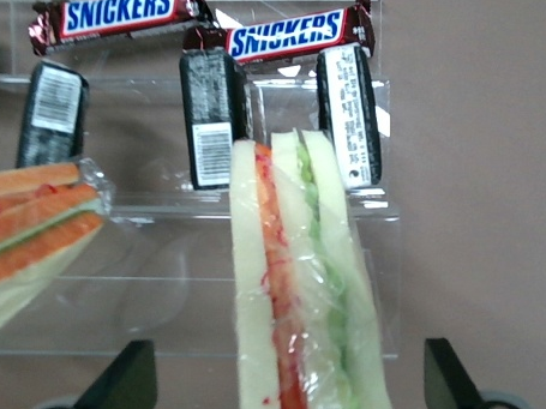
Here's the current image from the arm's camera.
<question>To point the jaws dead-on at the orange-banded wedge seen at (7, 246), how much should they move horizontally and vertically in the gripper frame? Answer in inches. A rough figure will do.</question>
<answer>5 to the left, 1 up</answer>
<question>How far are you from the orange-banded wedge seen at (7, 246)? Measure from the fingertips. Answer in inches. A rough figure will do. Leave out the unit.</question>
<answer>5</answer>
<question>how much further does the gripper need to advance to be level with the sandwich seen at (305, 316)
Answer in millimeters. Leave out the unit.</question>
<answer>9</answer>
